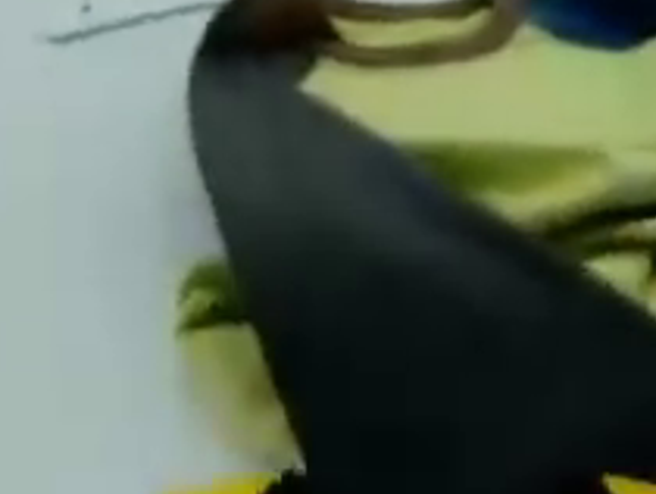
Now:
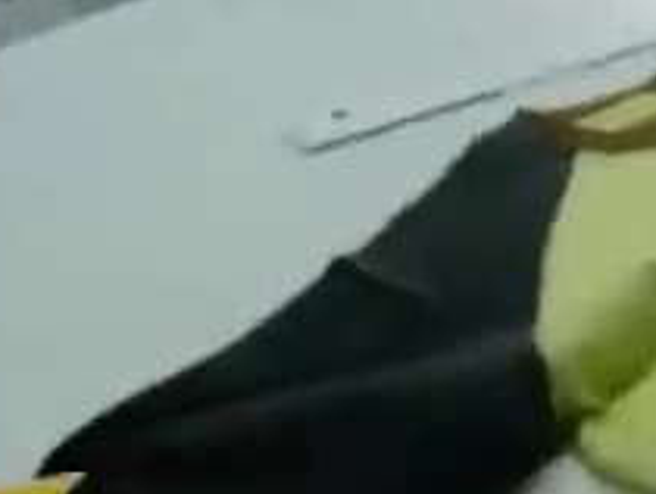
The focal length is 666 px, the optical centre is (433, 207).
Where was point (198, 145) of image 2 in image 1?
out of view
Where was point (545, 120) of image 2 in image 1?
[302, 30]
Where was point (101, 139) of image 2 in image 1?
out of view
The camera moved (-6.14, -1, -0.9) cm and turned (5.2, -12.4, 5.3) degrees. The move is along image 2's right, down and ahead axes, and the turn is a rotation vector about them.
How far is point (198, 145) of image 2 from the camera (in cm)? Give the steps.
Same point in image 1: out of view, so can't triangulate
Estimated depth ≈ 40.9 cm
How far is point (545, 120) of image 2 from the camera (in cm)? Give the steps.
Same point in image 1: (302, 30)
Lens distortion: too large to triangulate
Estimated depth ≈ 35.5 cm
